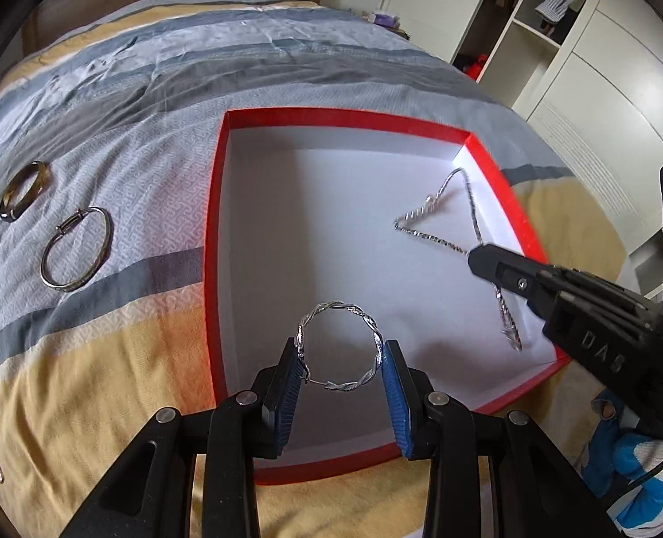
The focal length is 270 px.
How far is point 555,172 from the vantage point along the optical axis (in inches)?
12.13

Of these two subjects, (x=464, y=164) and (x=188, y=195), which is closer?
(x=188, y=195)

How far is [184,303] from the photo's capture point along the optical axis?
0.127 m

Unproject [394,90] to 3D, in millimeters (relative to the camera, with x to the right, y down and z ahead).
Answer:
(78, -232, 292)

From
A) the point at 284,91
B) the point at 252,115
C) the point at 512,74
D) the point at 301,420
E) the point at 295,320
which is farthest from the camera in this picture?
the point at 512,74

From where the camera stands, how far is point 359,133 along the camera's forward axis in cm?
19.2

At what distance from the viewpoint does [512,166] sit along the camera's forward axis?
0.259m

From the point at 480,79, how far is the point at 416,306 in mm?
1536

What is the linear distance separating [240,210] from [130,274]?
0.080 meters

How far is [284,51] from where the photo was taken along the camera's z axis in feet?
1.114

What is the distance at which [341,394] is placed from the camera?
0.126 meters

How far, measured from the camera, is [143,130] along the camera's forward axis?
18.9 centimetres

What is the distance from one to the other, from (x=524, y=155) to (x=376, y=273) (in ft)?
1.059

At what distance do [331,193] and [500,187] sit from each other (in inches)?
5.30

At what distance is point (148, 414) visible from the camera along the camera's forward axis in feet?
0.312

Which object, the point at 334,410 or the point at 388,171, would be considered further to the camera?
the point at 388,171

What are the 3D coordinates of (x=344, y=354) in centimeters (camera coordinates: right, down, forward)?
(0.7, 4.3, 13.5)

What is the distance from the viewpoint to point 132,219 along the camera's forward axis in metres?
0.145

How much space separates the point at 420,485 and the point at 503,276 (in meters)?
0.120

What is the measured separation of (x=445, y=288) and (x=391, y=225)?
5.6cm

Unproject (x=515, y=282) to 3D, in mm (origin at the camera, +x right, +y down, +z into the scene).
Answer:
(93, 6, 116)

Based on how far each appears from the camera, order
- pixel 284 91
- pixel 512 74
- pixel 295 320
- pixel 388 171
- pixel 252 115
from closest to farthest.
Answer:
pixel 295 320, pixel 252 115, pixel 388 171, pixel 284 91, pixel 512 74

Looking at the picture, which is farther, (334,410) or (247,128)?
(247,128)
